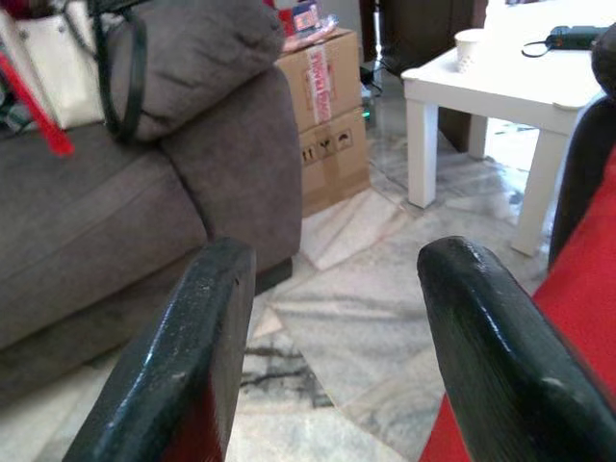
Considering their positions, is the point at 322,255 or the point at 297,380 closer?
the point at 297,380

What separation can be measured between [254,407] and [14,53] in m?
0.685

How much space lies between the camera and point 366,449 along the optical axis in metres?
0.619

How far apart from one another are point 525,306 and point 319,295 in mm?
809

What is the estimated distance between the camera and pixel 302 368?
74.3 cm

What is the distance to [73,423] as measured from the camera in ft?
2.458

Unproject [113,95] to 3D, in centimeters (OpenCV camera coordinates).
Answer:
(-29.2, -19.6, 57.8)

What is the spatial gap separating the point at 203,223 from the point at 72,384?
0.467 meters

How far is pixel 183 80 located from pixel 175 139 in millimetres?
98

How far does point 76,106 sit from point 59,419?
59.6 centimetres

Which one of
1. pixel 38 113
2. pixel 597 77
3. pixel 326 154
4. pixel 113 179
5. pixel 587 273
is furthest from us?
pixel 326 154

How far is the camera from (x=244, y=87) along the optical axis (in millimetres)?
602

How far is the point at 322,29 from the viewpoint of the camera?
860mm

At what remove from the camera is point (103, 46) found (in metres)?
0.621

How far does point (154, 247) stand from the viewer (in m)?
0.646

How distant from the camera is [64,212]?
55.8 centimetres

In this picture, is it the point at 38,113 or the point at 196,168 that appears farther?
the point at 196,168

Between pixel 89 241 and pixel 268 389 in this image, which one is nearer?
pixel 89 241

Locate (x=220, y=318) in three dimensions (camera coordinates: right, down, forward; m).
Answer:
(-0.015, 0.015, 0.065)

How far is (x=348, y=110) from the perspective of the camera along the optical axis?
0.962 meters

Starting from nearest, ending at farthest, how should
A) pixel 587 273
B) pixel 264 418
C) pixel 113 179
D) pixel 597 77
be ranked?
1. pixel 587 273
2. pixel 597 77
3. pixel 113 179
4. pixel 264 418

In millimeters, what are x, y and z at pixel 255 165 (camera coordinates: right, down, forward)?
(-96, -110, 686)

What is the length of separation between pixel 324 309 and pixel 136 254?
39.4 centimetres
